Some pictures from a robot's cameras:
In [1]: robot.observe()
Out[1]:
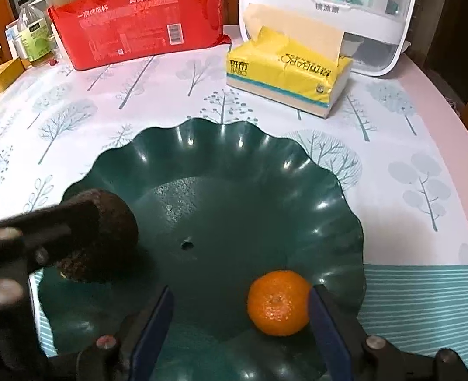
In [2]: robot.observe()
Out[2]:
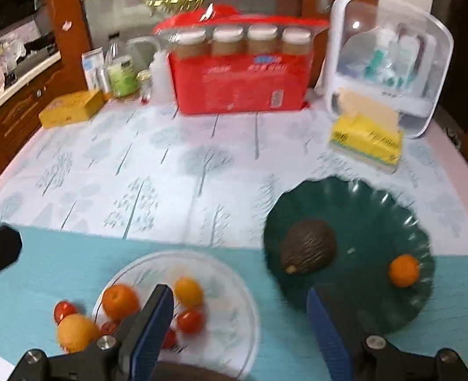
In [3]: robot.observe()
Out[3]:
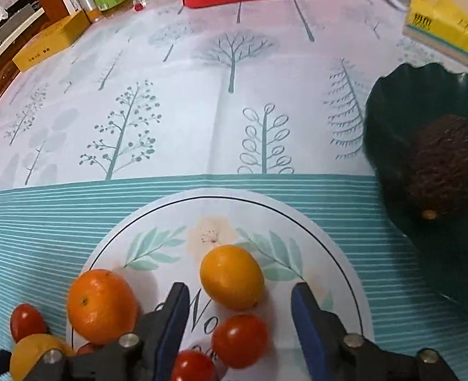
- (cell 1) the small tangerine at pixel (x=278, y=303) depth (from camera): 13.4cm
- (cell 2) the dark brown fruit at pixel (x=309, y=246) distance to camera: 27.4cm
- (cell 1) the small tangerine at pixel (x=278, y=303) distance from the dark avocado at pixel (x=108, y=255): 10.6cm
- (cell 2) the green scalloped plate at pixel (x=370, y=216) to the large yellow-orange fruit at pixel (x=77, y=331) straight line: 40.5cm
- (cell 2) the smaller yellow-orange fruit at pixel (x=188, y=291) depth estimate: 26.9cm
